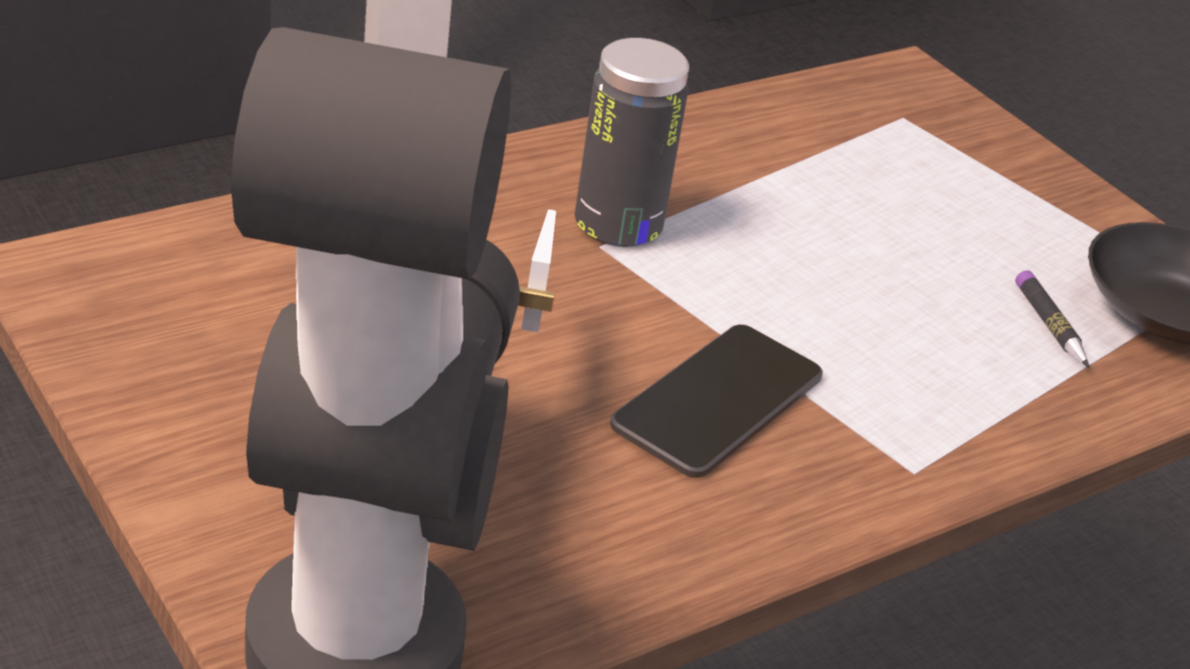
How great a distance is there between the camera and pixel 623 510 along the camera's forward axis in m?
1.071

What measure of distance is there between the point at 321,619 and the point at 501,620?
0.424 ft

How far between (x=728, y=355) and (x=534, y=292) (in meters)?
0.191

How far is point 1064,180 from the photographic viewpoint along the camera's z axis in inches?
57.39

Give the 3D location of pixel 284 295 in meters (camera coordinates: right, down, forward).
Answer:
(-0.212, -0.027, 1.198)

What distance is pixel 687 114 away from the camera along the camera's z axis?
146.4 centimetres

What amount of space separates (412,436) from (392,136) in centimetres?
17.0

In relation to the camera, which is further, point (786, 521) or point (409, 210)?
point (786, 521)

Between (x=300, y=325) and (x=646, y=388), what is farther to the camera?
(x=646, y=388)

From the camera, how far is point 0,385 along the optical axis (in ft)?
7.262

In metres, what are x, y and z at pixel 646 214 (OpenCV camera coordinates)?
(0.037, -0.087, 1.275)

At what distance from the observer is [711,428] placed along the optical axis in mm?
1129

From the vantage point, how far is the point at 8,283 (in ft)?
3.836

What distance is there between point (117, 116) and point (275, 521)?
67.95 inches

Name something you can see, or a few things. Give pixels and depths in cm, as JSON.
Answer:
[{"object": "marker", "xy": [1051, 315], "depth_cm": 127.3}]

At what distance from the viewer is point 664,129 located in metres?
1.234

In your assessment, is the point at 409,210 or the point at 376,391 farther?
the point at 376,391

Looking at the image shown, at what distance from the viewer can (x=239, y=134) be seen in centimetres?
68.9
